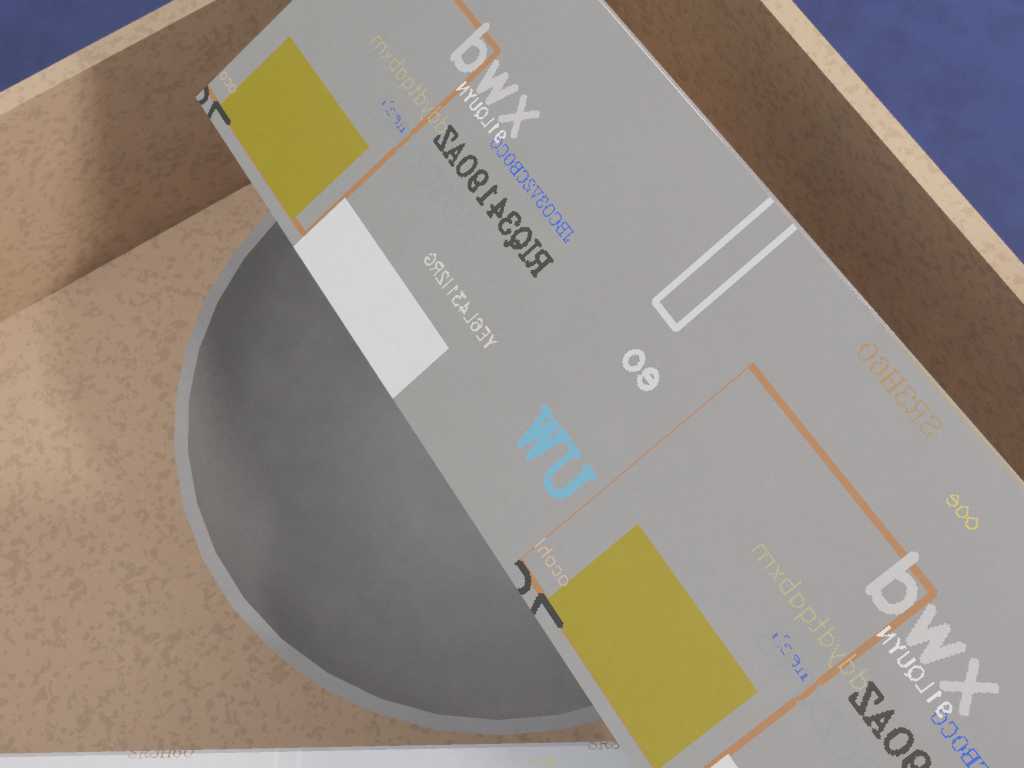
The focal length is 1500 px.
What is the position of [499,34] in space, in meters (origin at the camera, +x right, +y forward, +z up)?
(-0.002, 0.256, 0.060)

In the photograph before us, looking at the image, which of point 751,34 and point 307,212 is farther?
point 751,34

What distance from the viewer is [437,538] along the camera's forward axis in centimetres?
35.9

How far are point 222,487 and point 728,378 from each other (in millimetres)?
148

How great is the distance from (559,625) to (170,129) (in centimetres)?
19.5

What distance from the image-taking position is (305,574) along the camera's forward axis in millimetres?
340

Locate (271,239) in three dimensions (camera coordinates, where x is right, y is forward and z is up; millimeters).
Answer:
(-56, 348, 34)

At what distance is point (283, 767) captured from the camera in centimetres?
27.1

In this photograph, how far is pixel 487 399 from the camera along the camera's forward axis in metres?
0.242

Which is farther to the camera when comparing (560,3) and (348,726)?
(348,726)

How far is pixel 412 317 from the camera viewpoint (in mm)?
252

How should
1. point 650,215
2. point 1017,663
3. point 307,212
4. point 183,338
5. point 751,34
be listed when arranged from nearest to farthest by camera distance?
point 1017,663
point 650,215
point 307,212
point 751,34
point 183,338

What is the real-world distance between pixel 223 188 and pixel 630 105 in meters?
0.187

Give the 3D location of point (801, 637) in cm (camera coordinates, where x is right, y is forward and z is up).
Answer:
(4.1, 21.2, -3.6)

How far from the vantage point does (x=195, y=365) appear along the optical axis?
334 millimetres

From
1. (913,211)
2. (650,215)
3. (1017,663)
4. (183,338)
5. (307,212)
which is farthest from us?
(183,338)

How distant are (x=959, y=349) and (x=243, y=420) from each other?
16.4 centimetres

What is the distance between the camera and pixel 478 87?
0.255m

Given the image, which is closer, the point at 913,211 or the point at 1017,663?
the point at 1017,663

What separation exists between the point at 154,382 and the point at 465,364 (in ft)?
0.535

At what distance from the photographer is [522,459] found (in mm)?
237

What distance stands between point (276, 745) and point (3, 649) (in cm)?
7.2

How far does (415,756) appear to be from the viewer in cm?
27.0
